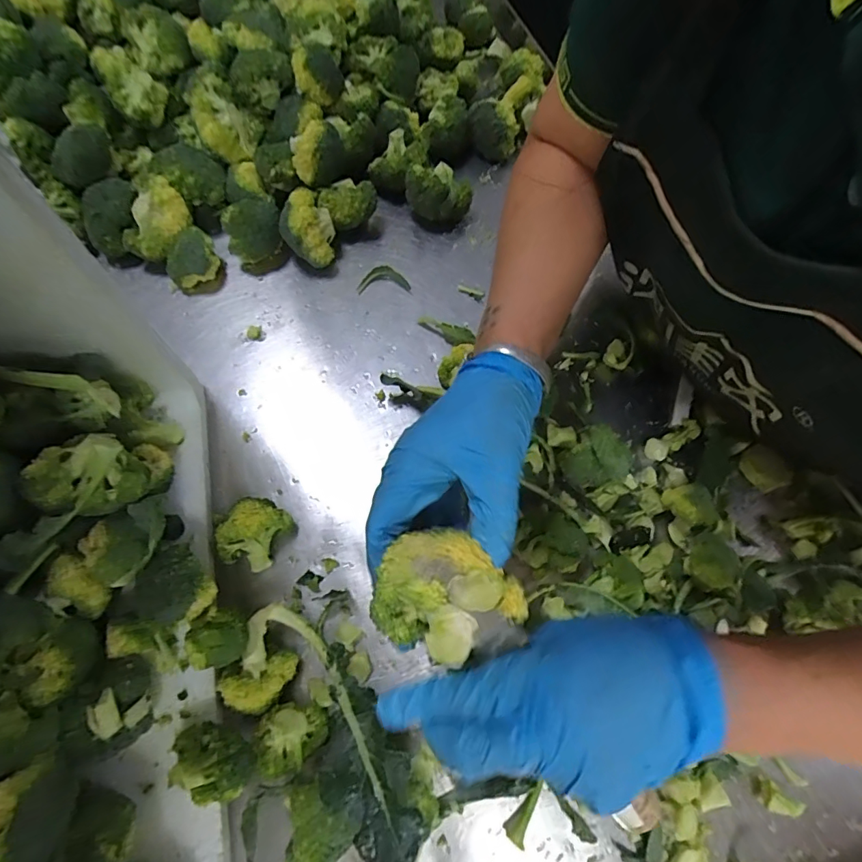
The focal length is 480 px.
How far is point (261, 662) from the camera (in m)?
0.349
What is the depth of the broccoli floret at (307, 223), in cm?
50.0
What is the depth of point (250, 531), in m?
0.386
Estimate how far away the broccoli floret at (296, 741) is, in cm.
33.3
